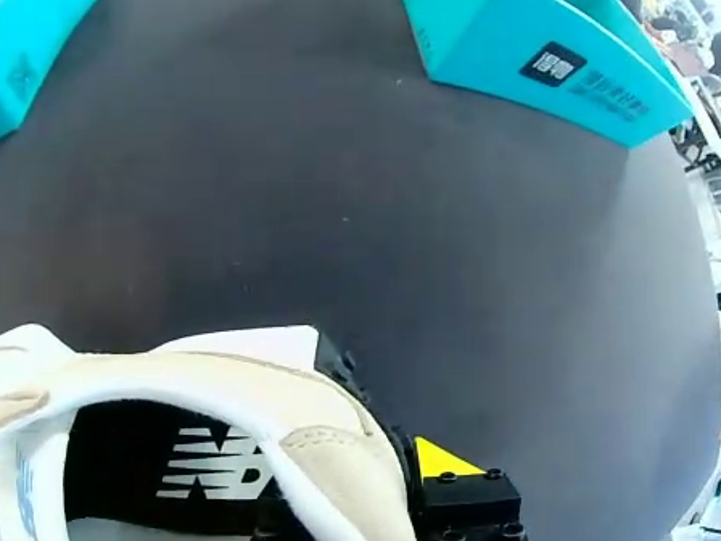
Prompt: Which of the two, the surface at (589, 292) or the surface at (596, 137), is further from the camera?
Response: The surface at (596, 137).

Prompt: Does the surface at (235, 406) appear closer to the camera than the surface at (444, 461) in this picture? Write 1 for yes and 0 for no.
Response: 1

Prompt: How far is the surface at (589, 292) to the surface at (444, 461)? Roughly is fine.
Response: 269 millimetres.

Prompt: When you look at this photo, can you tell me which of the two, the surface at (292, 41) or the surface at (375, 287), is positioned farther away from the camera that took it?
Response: The surface at (292, 41).

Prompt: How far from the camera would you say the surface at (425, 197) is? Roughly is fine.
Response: 248 millimetres.

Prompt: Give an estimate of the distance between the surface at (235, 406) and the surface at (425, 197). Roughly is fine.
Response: 213 millimetres.

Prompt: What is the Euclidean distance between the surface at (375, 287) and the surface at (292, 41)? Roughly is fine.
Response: 243 millimetres.

